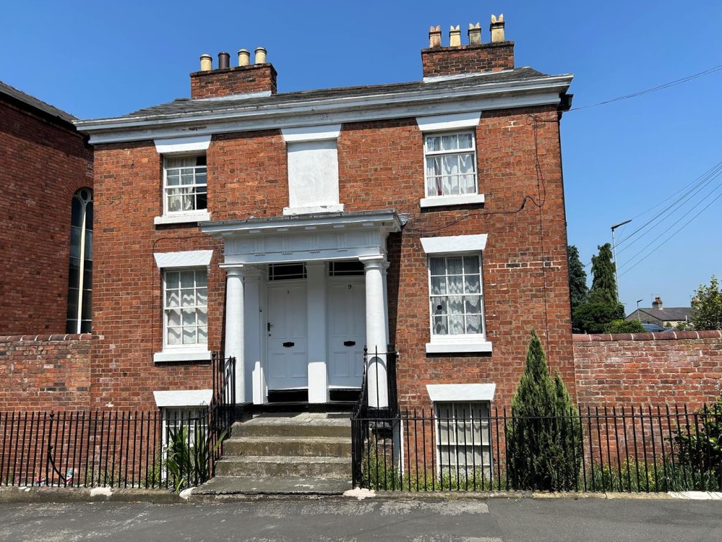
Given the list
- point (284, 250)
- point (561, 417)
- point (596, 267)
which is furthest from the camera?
point (596, 267)

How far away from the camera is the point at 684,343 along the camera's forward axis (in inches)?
363

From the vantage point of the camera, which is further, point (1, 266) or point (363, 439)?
point (1, 266)

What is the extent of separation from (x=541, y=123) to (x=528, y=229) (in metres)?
1.99

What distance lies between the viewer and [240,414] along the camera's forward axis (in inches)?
387

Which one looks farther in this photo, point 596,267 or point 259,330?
point 596,267

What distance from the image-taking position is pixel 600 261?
4424 cm

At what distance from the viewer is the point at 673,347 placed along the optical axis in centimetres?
924

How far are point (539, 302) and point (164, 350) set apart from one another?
7.25 m

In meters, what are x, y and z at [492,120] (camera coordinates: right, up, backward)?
(2.47, 2.83, -10.32)

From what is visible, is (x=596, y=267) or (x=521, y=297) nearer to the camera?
(x=521, y=297)

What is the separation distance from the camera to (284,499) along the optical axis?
7.49 meters

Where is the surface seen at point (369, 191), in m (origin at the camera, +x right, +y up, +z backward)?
(0.17, 1.54, -10.59)

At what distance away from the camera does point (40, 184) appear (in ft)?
45.8

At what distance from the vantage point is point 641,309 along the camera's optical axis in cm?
6765

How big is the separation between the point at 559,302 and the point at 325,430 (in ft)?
15.2

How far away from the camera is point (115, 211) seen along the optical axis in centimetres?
1131

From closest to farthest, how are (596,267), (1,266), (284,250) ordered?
(284,250) < (1,266) < (596,267)

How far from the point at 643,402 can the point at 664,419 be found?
0.45 m

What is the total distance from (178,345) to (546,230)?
7390 millimetres

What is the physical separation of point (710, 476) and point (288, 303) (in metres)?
7.55

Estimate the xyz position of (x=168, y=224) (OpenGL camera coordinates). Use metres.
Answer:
(-3.88, 0.94, -11.05)

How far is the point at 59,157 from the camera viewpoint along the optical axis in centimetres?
1452
